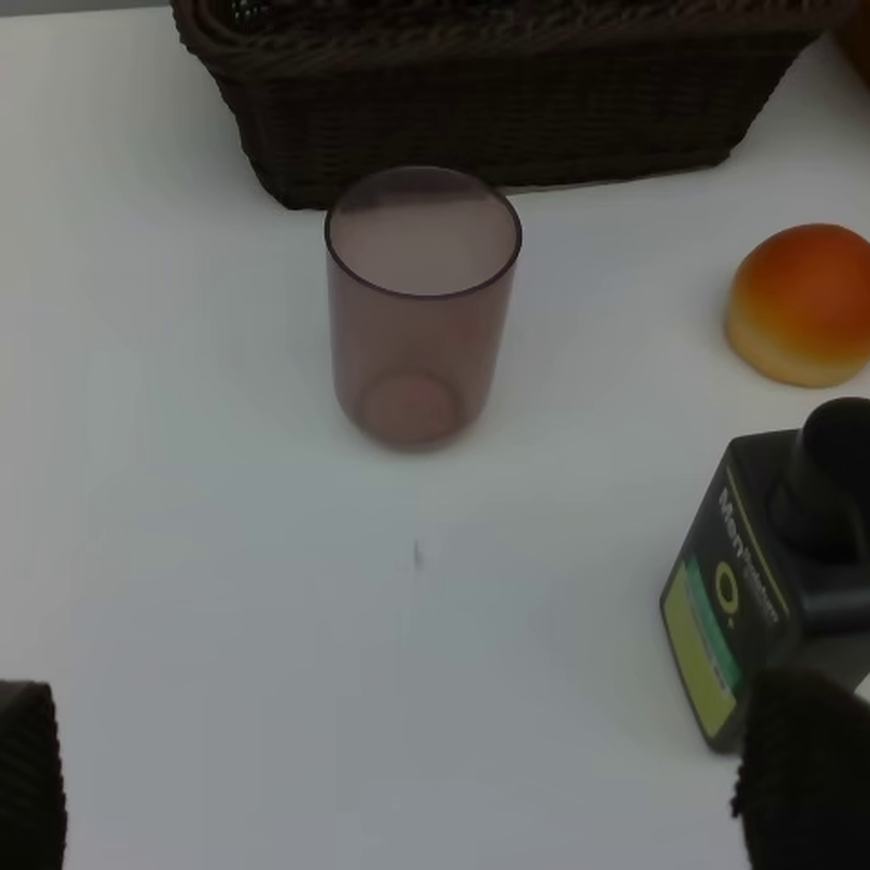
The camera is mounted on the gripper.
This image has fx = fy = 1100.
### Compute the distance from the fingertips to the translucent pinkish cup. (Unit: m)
Estimated at 0.242 m.

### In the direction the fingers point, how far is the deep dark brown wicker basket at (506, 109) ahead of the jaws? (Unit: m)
0.395 m forward.

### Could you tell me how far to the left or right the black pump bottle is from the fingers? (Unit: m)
Close to 0.106 m to the right.

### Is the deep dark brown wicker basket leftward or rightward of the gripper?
Looks like right.

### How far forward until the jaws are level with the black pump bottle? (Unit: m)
Close to 0.142 m.

